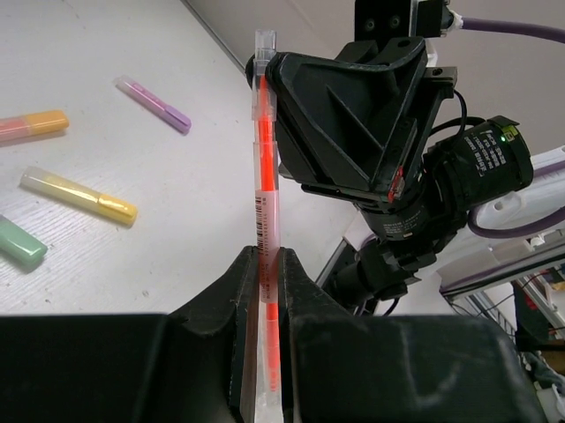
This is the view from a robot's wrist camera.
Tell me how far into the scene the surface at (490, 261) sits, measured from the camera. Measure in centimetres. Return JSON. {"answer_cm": 75.8}
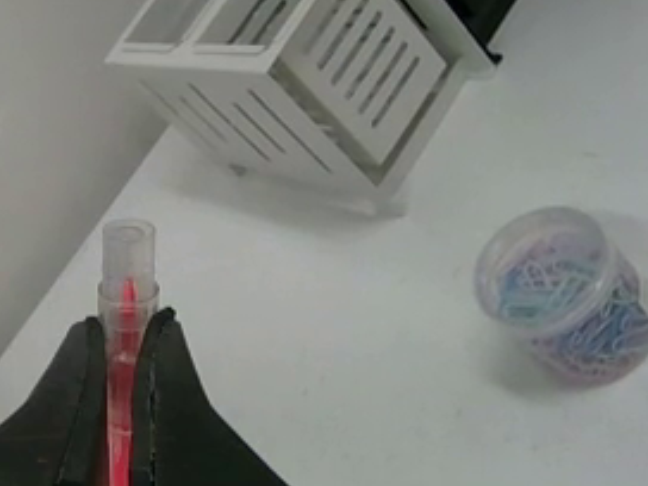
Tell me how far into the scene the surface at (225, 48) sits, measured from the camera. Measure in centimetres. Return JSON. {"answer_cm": 51.1}
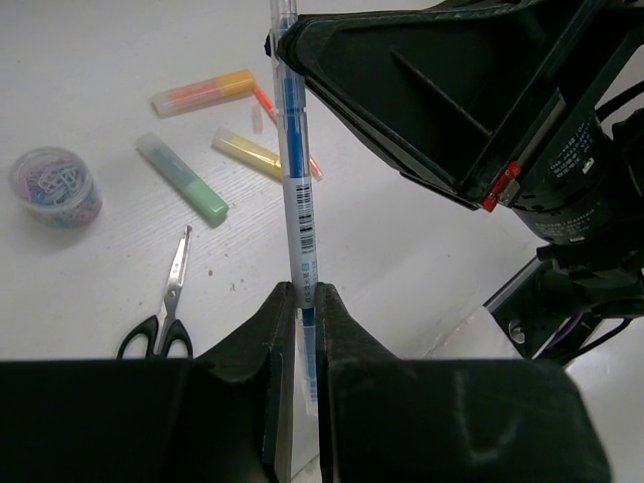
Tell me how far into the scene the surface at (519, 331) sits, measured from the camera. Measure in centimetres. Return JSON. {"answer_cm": 48.6}
